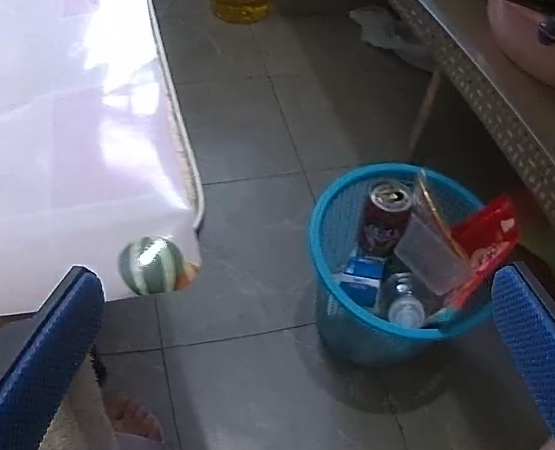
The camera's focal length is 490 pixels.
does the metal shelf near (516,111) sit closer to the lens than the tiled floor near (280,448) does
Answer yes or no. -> yes
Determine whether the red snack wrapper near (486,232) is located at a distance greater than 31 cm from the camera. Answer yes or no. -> yes
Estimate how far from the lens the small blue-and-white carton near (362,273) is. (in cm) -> around 59.1 cm
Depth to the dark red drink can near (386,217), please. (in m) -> around 0.617 m
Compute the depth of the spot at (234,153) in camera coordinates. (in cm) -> around 93.4 cm
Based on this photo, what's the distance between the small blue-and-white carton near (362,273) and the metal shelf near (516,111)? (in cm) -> around 27.1 cm
